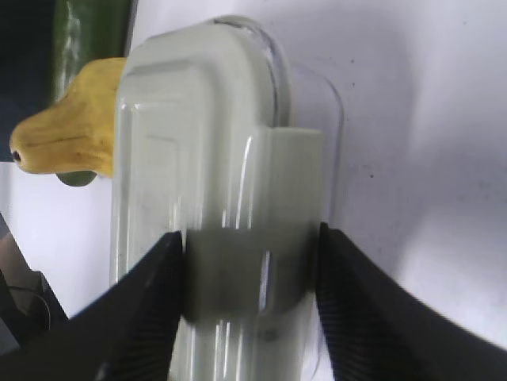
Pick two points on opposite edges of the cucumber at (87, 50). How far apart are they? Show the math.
Physical span: about 4.7 cm
Edge pixels: (53, 49), (123, 53)
Span in pixels = sqrt((123 - 53)^2 + (53 - 49)^2) = 70 px
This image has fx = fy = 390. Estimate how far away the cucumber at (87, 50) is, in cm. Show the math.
Depth = focal length * physical span / span in pixels = 390 * 4.7 / 70 = 26.2 cm
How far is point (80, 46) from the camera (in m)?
0.264
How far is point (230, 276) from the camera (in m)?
0.107
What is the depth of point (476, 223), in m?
0.122
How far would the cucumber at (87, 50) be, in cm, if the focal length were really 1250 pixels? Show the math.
Depth = focal length * physical span / span in pixels = 1250 * 4.7 / 70 = 83.9 cm
